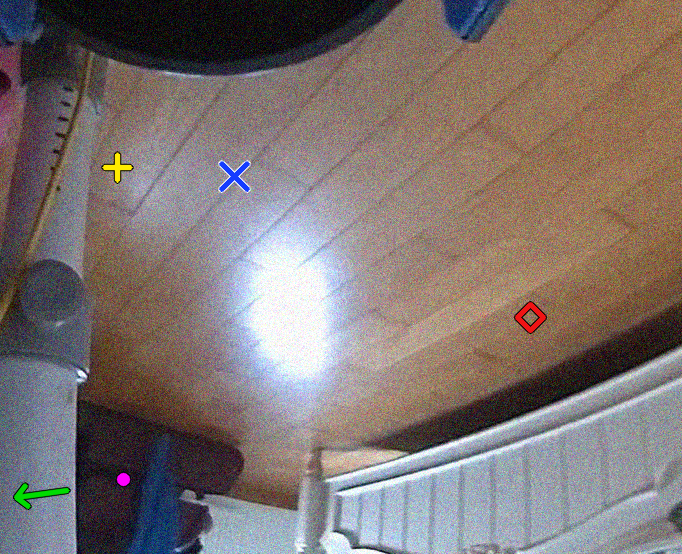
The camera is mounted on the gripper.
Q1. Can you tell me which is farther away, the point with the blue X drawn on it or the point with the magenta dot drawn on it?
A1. The point with the magenta dot drawn on it.

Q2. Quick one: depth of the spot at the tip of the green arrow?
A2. Approx. 37.3 cm.

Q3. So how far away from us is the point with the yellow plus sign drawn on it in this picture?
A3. Approx. 107.1 cm.

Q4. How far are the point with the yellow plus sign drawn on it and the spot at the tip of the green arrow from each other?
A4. Approx. 80.9 cm.

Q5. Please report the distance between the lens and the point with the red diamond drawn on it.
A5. Approx. 150.9 cm.

